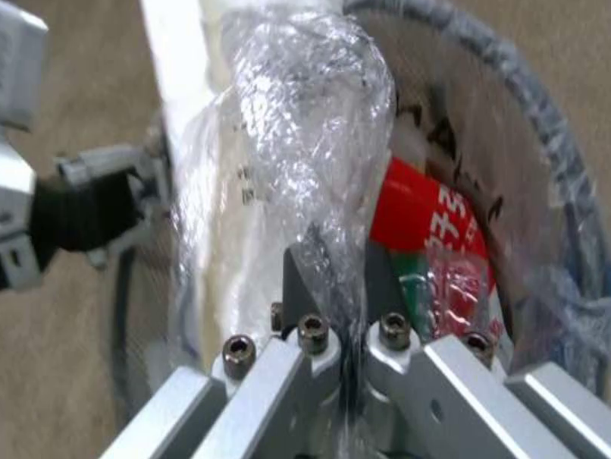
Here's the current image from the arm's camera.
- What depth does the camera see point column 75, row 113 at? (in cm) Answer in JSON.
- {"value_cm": 102.3}
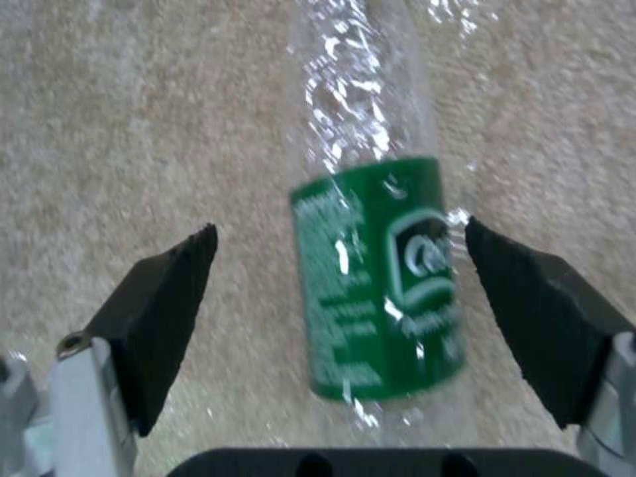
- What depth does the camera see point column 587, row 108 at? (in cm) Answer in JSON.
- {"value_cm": 16.2}
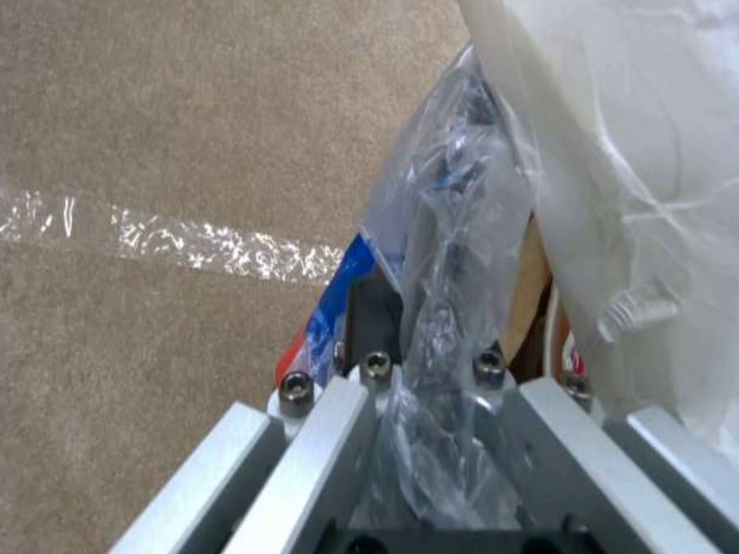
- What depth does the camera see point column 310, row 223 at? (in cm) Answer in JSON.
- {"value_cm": 49.1}
